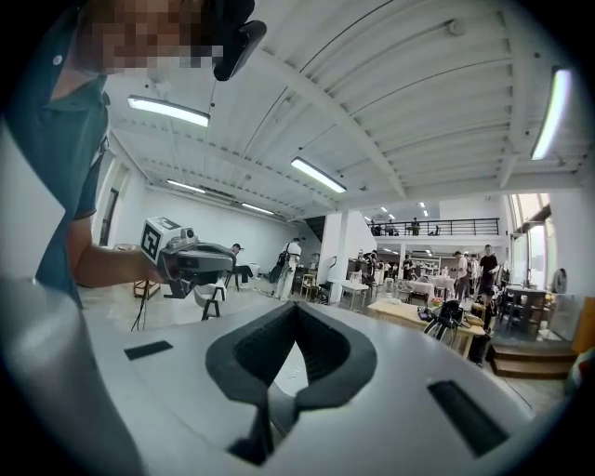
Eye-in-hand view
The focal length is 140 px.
Need depth of point (206, 184) from the camera. Reply in plain English.
Answer: It's about 11.6ft away.
depth from camera for point (308, 296)
Reply in plain English.
Answer: It's about 12.9ft away.
Measure the straight-line distance from point (356, 310) to point (206, 184). Reply in plain English.
Answer: It comes to 16.6ft.
How far is it from point (308, 296) over to point (201, 199)? Reply in plain English.
Answer: About 15.9ft apart.
which one is more distant point (221, 179) or point (201, 199)
Reply in plain English.
Answer: Point (201, 199), it's more distant.
Verify: point (224, 156) has smaller depth from the camera than point (407, 124). (Y/N)
Answer: N.
